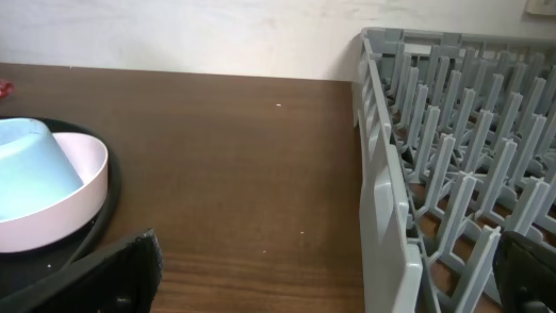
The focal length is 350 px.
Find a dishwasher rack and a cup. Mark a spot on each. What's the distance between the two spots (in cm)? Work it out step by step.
Dishwasher rack: pixel (469, 158), depth ≈ 37.5 cm
Cup: pixel (31, 175), depth ≈ 26.4 cm
Offset across the image ≈ 38.4 cm
Depth offset = 37.5 − 26.4 = 11.1 cm
Straight-line distance = √(offset across the image² + depth offset²) = √(38.4² + 11.1²) = 40.0 cm
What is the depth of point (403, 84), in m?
0.521
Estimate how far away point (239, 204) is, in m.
0.344
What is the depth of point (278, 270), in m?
0.281
